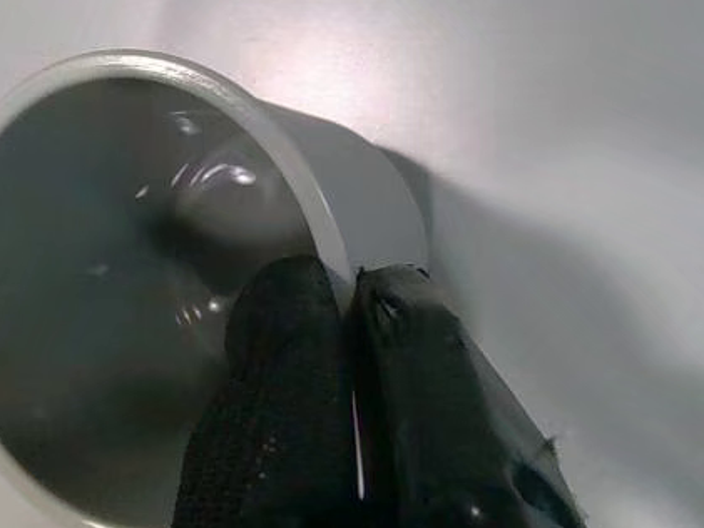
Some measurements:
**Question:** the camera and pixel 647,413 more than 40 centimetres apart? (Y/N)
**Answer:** N.

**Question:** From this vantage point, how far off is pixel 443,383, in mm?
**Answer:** 67 millimetres.

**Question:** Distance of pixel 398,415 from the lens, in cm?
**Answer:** 6.5 centimetres.

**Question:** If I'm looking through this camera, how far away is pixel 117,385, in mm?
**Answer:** 143 millimetres.

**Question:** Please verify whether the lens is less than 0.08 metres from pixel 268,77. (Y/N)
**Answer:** N.

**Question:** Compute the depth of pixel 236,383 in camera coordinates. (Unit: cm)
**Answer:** 7.1 centimetres.

